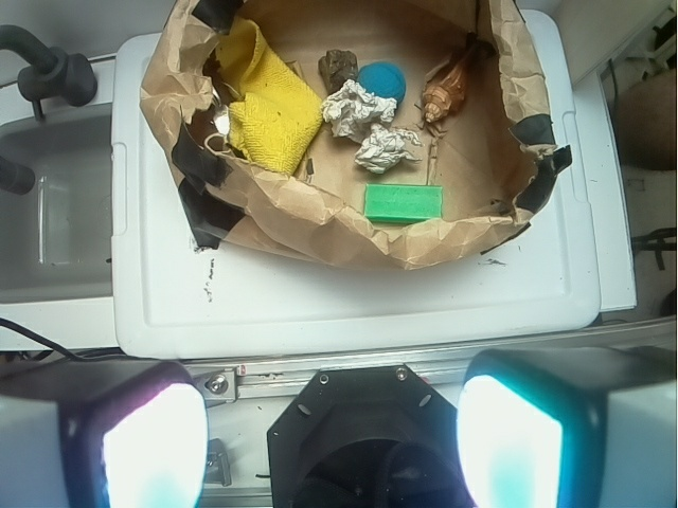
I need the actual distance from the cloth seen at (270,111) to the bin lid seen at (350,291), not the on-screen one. About 15.4 cm, straight-line.
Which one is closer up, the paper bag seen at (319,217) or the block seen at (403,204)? The paper bag is in front.
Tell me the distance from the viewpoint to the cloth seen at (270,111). It's roughly 26.1 cm from the lens.
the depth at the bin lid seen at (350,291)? Around 29.0 cm.
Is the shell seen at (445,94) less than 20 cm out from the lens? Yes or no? No.
